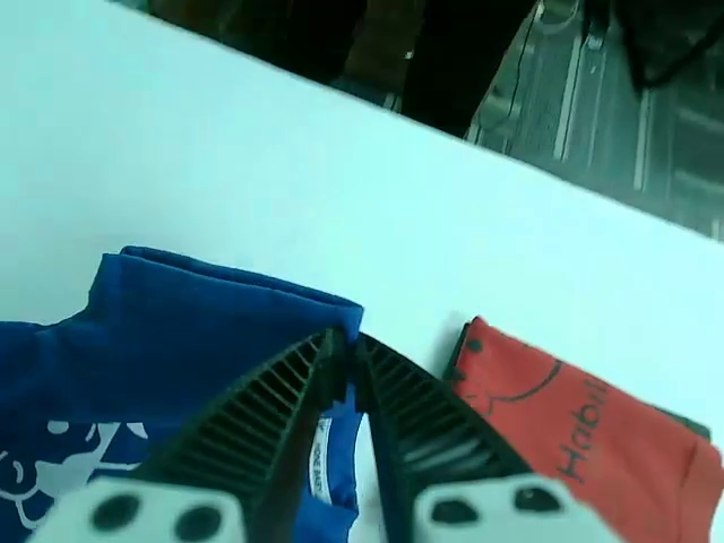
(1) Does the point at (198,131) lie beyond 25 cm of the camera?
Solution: yes
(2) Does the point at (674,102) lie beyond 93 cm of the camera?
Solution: yes
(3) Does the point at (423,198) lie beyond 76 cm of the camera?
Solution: no
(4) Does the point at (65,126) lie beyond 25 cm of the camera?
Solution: yes
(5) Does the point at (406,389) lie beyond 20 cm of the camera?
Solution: no
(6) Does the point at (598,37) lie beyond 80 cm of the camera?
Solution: yes
